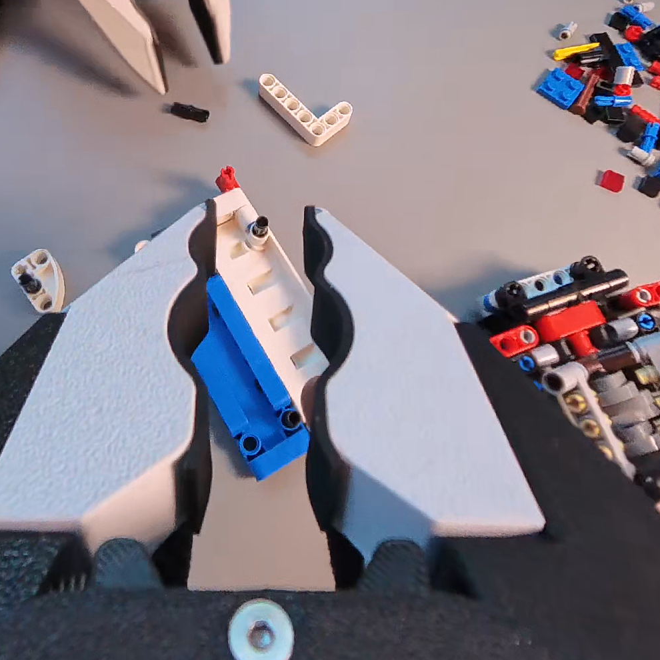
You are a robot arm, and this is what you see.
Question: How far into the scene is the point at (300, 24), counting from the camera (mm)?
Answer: 240

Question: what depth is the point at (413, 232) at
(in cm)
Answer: 22.6

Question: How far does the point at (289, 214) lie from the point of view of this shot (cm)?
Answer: 21.8

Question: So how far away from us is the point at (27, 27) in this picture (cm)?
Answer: 21.4

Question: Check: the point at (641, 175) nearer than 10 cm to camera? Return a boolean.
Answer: false

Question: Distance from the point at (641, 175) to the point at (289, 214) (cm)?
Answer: 16.1

